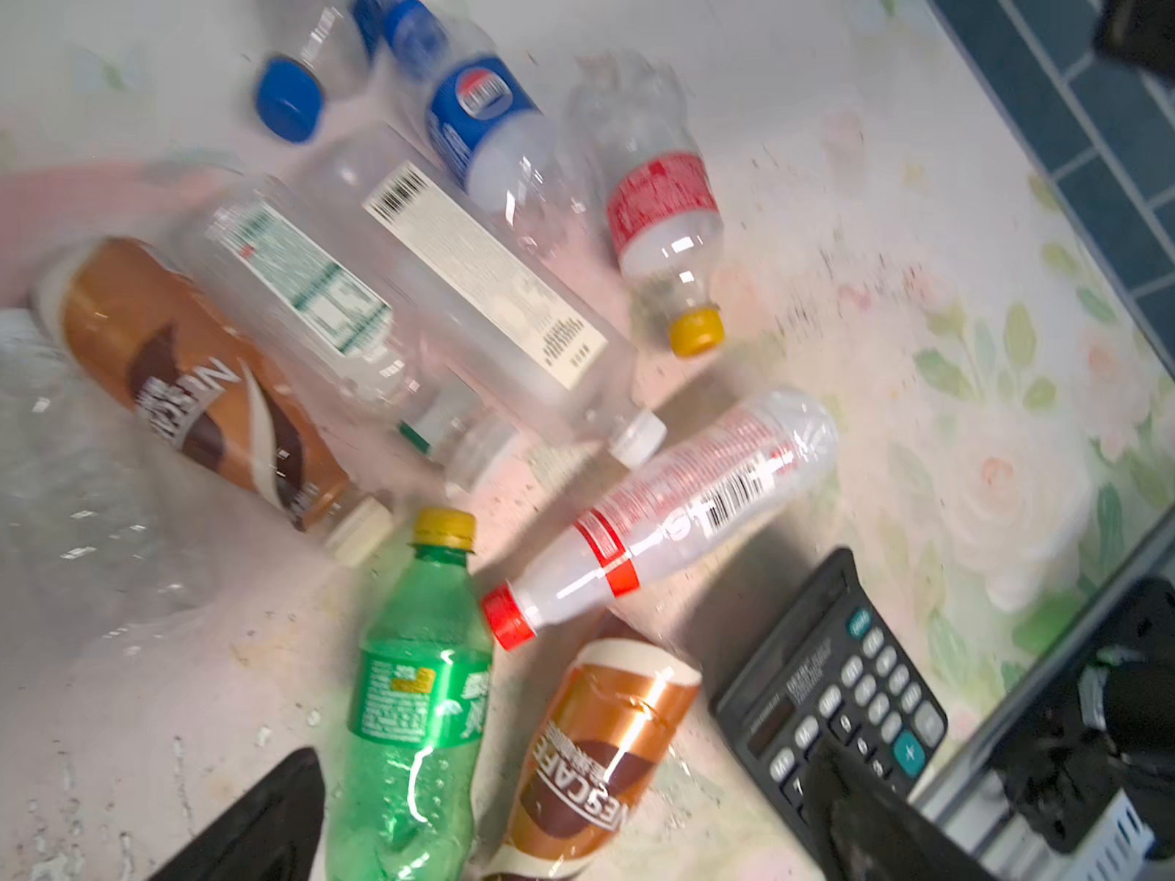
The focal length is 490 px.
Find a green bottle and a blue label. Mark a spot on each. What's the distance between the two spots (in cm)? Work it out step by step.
Green bottle: pixel (402, 812), depth ≈ 19.9 cm
Blue label: pixel (480, 96), depth ≈ 25.6 cm
Gap in the image plane ≈ 31.2 cm
Depth gap = 25.6 − 19.9 = 5.7 cm
Total distance = √(gap in the image plane² + depth gap²) = √(31.2² + 5.7²) = 31.7 cm
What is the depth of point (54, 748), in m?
0.226
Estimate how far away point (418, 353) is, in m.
0.236
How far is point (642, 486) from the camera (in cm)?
25.3
